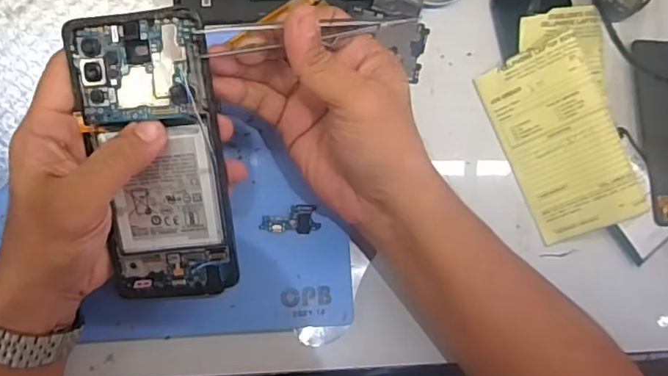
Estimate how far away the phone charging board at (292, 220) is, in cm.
39.6
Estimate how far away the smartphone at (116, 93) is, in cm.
30.5
